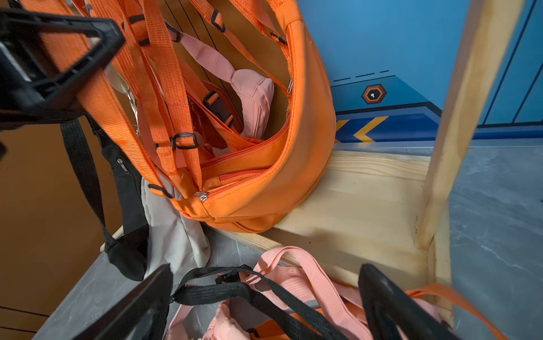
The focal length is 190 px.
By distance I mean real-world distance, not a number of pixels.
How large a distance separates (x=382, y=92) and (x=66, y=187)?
864 mm

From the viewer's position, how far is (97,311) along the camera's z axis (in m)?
0.461

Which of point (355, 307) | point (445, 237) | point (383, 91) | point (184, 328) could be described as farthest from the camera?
point (383, 91)

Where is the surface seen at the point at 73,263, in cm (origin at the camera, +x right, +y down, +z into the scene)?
(-58.2, 27.4, 57.5)

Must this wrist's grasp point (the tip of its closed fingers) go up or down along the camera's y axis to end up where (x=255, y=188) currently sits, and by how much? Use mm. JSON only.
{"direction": "up", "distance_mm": 23}

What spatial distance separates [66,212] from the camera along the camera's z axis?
1.819ft

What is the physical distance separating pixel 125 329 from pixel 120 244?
261 millimetres

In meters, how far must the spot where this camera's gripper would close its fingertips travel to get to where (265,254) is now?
0.241

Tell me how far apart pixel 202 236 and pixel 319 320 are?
260 mm

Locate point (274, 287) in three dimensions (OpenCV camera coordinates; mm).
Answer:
(12, 156, 263)

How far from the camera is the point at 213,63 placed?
0.355m

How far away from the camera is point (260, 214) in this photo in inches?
12.05

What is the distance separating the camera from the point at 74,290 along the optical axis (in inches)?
21.11

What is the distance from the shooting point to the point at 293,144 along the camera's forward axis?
0.246 m

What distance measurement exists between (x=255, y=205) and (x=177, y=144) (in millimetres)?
134

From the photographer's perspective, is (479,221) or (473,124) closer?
(473,124)

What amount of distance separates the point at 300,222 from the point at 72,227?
67.4 cm

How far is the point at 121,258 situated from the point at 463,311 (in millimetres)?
466

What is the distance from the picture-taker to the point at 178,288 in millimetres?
302

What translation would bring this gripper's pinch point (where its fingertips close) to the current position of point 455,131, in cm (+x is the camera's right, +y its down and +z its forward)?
(16.0, -7.8, 6.5)

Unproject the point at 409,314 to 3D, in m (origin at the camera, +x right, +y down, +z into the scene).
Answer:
(0.048, 0.046, 0.064)

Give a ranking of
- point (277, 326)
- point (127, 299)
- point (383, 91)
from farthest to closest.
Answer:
point (383, 91) > point (277, 326) > point (127, 299)

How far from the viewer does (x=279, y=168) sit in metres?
0.253

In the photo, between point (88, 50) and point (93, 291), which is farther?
point (93, 291)

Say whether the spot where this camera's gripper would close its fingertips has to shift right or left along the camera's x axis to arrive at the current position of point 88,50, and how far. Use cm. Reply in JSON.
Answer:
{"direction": "left", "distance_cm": 14.8}

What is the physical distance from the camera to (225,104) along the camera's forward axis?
37.1 cm

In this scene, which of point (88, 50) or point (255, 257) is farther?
point (255, 257)
